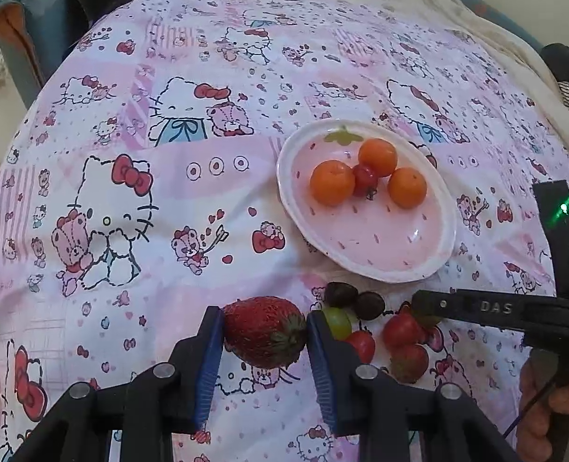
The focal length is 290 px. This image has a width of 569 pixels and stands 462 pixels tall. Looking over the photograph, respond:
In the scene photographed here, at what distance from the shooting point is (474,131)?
0.376m

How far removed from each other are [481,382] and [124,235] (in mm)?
350

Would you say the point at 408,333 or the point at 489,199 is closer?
the point at 408,333

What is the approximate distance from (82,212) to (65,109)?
0.467 feet

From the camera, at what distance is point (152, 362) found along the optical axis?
17.0 cm

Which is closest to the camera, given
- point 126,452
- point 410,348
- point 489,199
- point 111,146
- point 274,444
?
point 126,452

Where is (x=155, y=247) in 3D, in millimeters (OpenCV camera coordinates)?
(-108, 13, 225)

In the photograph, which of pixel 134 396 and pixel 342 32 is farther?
pixel 342 32

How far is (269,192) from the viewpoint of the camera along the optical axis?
263mm

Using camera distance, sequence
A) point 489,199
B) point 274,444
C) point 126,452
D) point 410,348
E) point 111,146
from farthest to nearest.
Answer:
1. point 489,199
2. point 111,146
3. point 410,348
4. point 274,444
5. point 126,452

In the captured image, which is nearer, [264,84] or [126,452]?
[126,452]

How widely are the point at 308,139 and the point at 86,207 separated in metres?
0.230

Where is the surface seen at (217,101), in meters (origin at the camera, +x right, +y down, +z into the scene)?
(-0.074, -0.151, 0.303)

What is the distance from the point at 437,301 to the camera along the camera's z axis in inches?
7.46

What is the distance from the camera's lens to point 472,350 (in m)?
0.216

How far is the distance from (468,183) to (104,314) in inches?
16.07

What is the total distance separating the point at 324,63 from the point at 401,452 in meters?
0.478

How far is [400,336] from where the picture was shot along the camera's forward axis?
0.674ft

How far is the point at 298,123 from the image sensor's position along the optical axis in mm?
314

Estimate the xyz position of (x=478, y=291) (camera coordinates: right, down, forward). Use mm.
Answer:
(124, 36, 151)

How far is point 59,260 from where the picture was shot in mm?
193

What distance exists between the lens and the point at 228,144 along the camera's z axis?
10.63 inches

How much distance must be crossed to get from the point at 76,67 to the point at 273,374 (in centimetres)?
41.0
